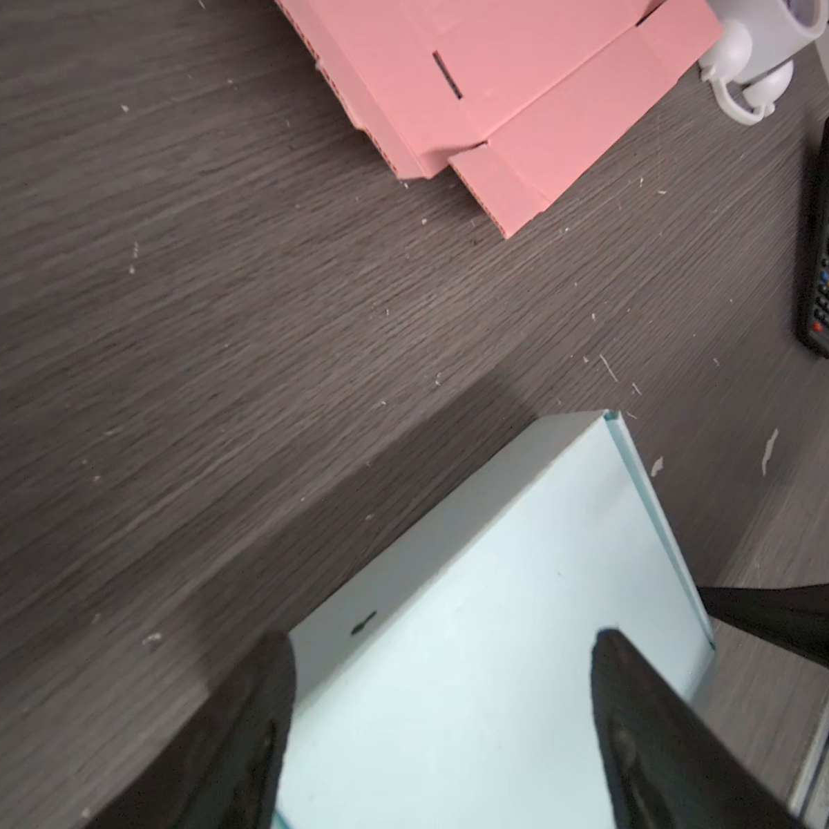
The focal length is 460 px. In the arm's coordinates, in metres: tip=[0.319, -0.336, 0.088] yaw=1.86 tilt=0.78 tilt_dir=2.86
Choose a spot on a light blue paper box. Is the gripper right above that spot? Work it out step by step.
Light blue paper box: at (442, 718)
Where the gripper would land: (377, 623)
Offset right in the image: about 0.019 m
Offset up in the image: about -0.024 m
Image right, in the arm's axes = (cos(yaw), sin(yaw)) = (cos(1.86), sin(1.86)) = (-0.285, 0.958)
Image up, in the arm's axes = (-sin(yaw), cos(yaw)) = (-0.958, -0.285)
Move = offset right * image right + offset up * image up = 0.019 * (-0.285, 0.958) + (-0.024) * (-0.958, -0.285) = (0.018, 0.025) m
Goal = tip + move = (0.319, -0.336) + (0.018, 0.025) = (0.337, -0.311) m
Distance to move = sqrt(0.018^2 + 0.025^2) = 0.031 m
Lined up (within 0.02 m)? 0.031 >= 0.02, so no
